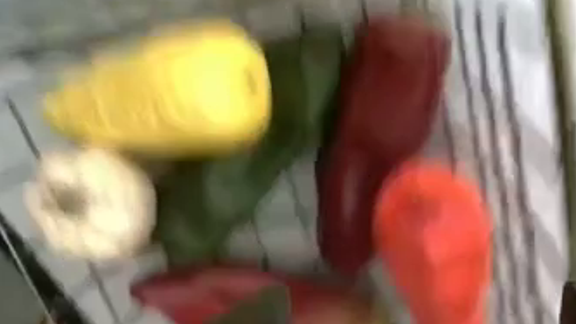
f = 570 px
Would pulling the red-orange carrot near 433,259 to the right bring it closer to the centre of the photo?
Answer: no
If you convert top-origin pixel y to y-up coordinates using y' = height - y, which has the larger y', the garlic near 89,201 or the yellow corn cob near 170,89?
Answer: the yellow corn cob
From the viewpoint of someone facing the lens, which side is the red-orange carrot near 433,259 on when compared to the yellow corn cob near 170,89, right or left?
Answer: left
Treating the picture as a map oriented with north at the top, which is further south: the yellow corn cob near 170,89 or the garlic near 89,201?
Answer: the garlic
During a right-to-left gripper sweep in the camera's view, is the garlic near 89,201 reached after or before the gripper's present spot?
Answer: after
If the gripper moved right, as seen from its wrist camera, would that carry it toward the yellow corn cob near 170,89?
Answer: no
